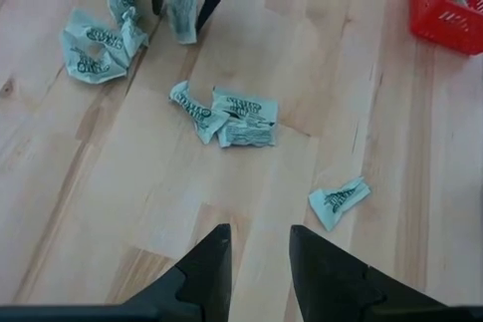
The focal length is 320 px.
Sweeping sideways from the photo's centre, which direction gets you to the pale green-and-white packet at x=331, y=200 before you hit the edge, left or right?
(A) right
(B) left
=> A
If the robot turned its wrist camera as little as possible so that the red bin at x=470, y=25 ended up dead centre, would it turn left or right?
(A) right
(B) left
=> A
